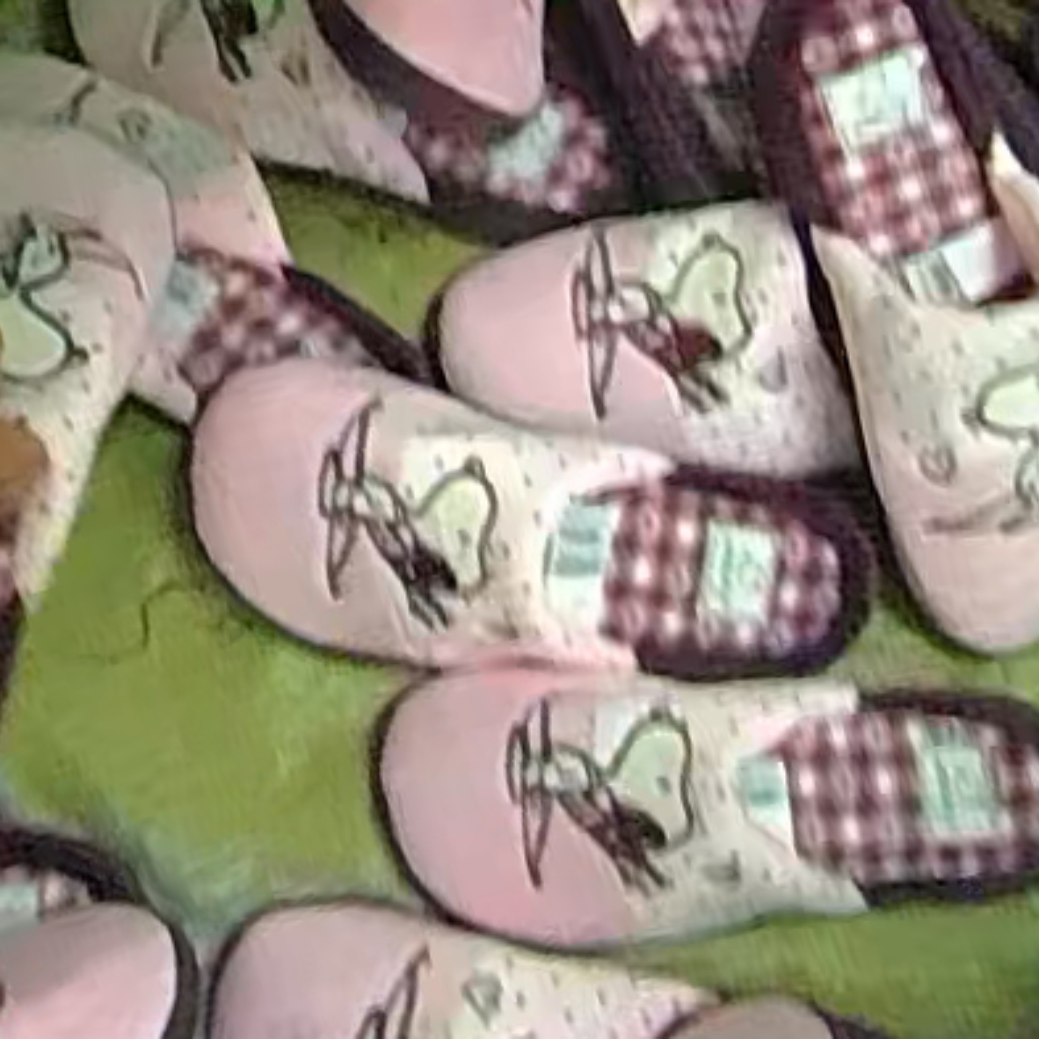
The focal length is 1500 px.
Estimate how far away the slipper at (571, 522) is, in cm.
51.1
